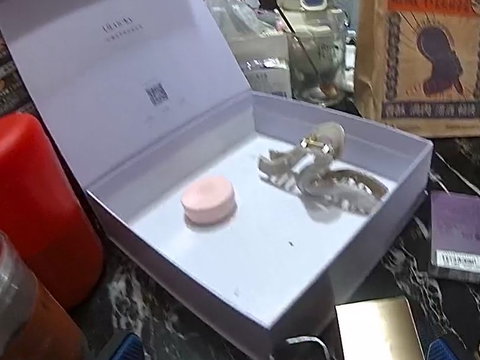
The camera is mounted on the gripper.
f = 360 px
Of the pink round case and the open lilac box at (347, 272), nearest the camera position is the open lilac box.
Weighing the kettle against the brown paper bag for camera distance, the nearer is the brown paper bag.
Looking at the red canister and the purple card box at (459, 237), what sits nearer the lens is the red canister.
